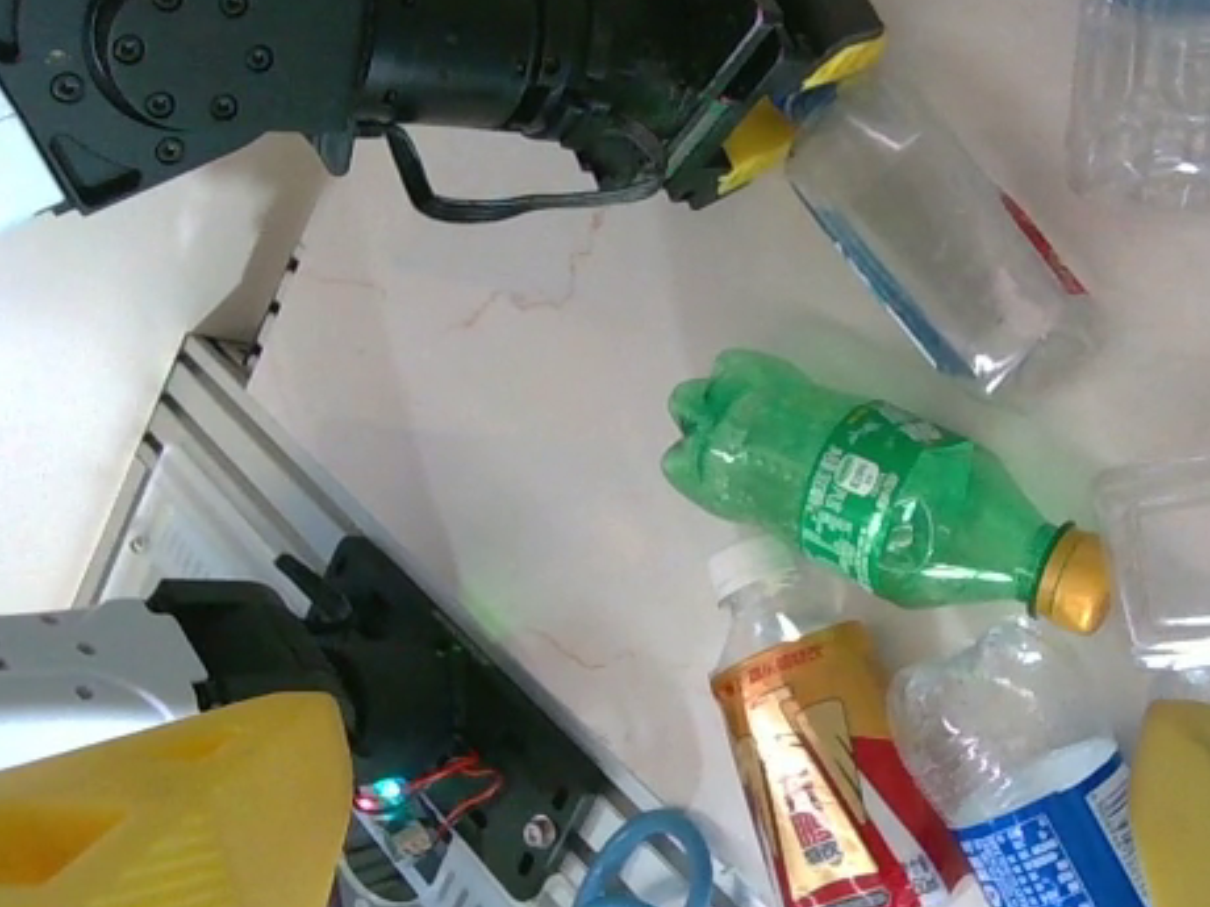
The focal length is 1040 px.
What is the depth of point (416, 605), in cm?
50.0
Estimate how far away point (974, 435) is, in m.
0.369
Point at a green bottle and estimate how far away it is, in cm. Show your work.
Pixel: (864, 498)
Endpoints: (854, 577), (930, 424)
Apparent size = √((930 − 854)² + (577 − 424)²) = 171 px
Real size ≈ 5.5 cm
Depth = focal length × real size / apparent size = 1040 × 5.5 / 171 = 33.5 cm
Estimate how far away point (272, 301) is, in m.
0.644
